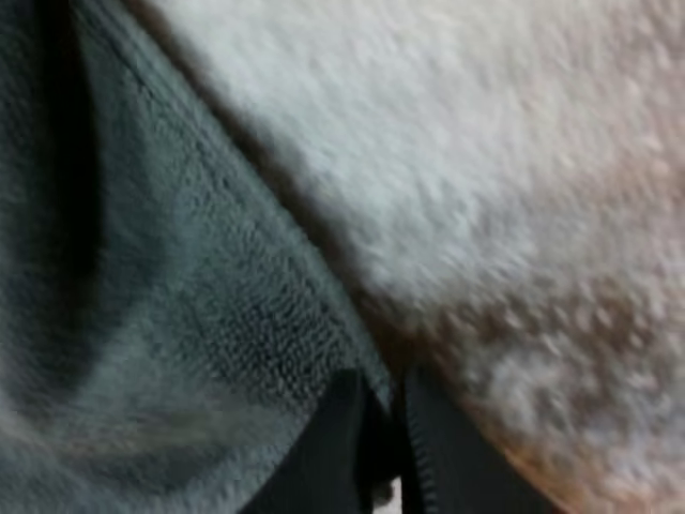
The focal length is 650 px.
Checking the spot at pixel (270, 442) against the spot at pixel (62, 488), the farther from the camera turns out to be the spot at pixel (62, 488).
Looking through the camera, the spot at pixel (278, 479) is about 7.3 centimetres away.
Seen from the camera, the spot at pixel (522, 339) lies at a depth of 12.5 centimetres.
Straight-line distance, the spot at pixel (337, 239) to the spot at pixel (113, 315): 5.4 centimetres.
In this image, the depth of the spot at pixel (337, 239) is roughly 13.8 centimetres.
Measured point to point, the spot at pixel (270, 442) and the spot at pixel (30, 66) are 9.1 centimetres apart.
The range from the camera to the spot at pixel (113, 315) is 14.7 centimetres.
